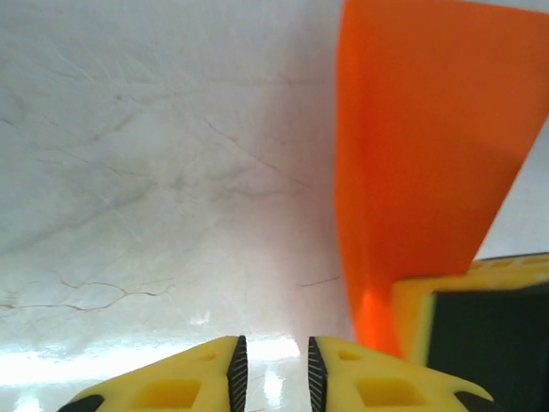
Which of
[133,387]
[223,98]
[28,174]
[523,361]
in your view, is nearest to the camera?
[133,387]

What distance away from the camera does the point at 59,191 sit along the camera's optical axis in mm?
141

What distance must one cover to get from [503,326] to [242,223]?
0.353ft

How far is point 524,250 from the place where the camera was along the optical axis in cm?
25.5

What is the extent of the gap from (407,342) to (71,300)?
13.1 centimetres

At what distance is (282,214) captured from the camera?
0.586 ft

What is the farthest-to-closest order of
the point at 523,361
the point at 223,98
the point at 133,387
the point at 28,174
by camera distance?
the point at 223,98 > the point at 28,174 > the point at 523,361 > the point at 133,387

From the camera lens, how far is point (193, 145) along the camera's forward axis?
0.160 m

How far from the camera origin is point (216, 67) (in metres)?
0.162

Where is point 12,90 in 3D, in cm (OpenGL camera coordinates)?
(-9.4, 4.2, -13.3)

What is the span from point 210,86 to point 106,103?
4.3 cm

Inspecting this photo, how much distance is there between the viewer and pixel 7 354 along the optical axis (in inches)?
5.36

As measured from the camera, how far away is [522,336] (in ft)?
0.334

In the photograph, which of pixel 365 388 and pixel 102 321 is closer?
pixel 365 388

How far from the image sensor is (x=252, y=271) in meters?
0.174

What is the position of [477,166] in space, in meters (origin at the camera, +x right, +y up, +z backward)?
(0.080, 0.016, -0.145)

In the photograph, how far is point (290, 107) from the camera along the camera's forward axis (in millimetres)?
177

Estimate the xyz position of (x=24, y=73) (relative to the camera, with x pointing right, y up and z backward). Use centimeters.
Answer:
(-9.1, 4.8, -13.4)

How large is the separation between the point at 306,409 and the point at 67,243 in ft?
0.469

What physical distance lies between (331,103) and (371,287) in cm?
9.2

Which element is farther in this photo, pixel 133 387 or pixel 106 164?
pixel 106 164

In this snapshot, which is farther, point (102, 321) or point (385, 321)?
point (385, 321)

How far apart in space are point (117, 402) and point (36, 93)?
0.123 metres
